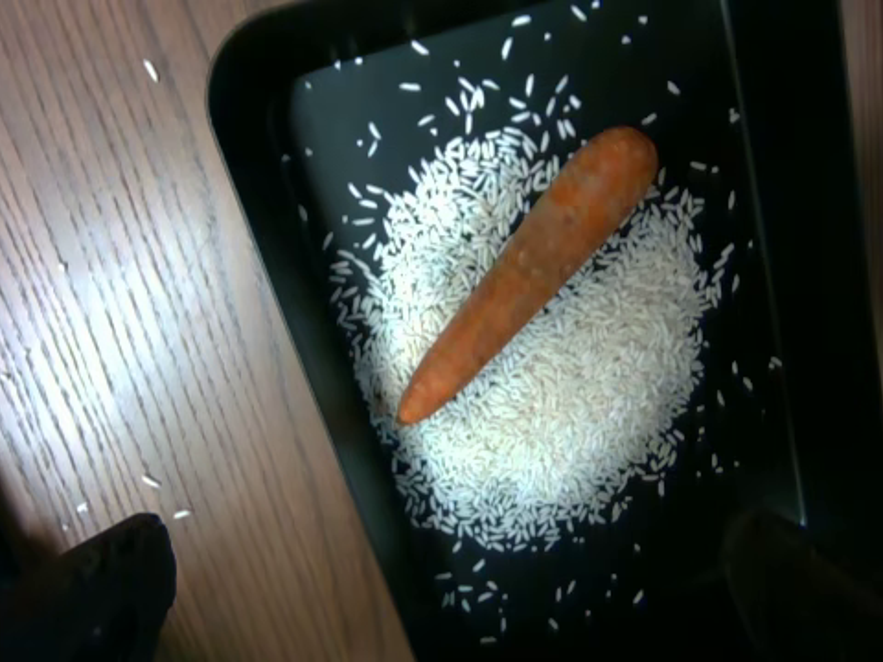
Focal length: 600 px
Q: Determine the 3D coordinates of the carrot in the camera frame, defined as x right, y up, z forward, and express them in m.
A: (0.048, 0.045, 0.193)
